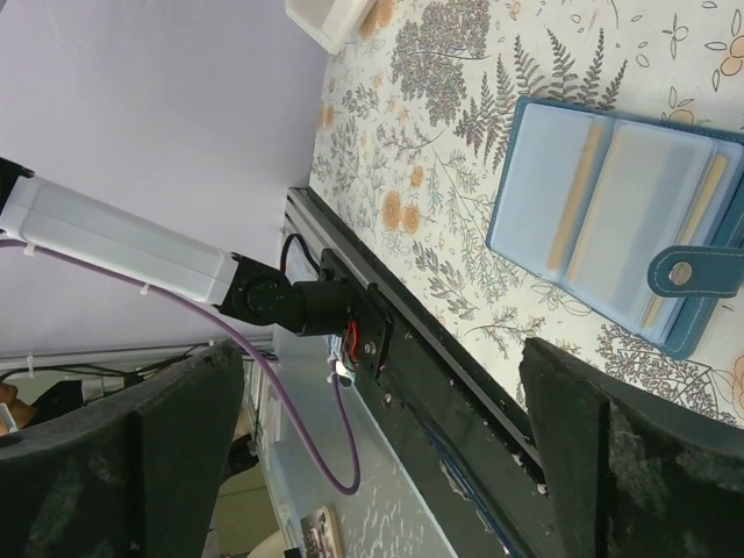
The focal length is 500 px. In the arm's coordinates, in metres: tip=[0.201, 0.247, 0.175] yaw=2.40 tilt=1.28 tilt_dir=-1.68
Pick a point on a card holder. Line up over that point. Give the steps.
Card holder: at (631, 194)
Where the gripper would land: (722, 324)
Error right in the picture ~ -0.035 m
Error up in the picture ~ 0.063 m
Picture right, in the arm's axes = (cos(yaw), sin(yaw)) = (cos(2.40), sin(2.40)) = (-0.737, 0.675)
Picture up, in the arm's axes = (-sin(yaw), cos(yaw)) = (-0.675, -0.737)
Move = error right * picture right + error up * picture up = -0.035 * (-0.737, 0.675) + 0.063 * (-0.675, -0.737) = (-0.017, -0.070) m
Goal = tip + move = (0.201, 0.247) + (-0.017, -0.070) = (0.184, 0.177) m
Length of the move = sqrt((-0.017)**2 + (-0.070)**2) = 0.072 m
Lined up to begin with (within 0.02 m)? 0.072 >= 0.02, so no
